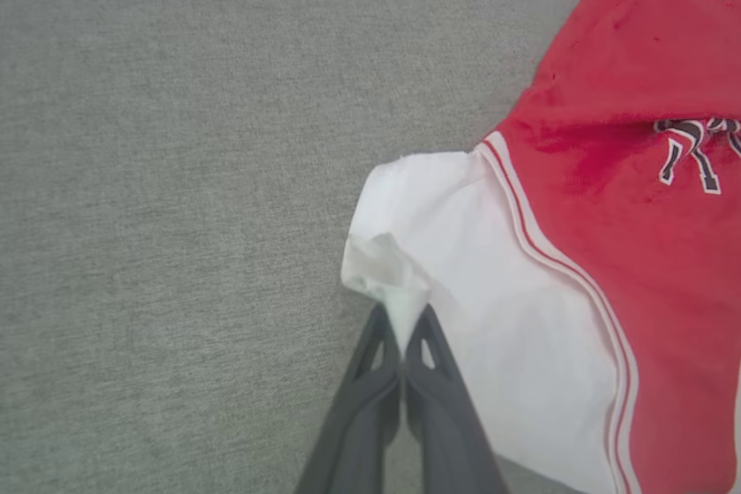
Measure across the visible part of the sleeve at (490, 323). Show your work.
Real span ≈ 17.0 cm
Edges: (375, 169), (617, 492)
Apparent span = sqrt((617 - 375)^2 + (492 - 169)^2) = 404 px
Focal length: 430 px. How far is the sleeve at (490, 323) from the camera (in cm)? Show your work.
Distance from the camera = focal length * real span / apparent span = 430 * 17.0 / 404 = 18.1 cm
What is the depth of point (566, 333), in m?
0.181
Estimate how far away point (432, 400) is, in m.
0.074
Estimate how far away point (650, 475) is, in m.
0.175
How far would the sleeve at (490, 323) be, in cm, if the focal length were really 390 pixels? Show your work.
Distance from the camera = focal length * real span / apparent span = 390 * 17.0 / 404 = 16.4 cm
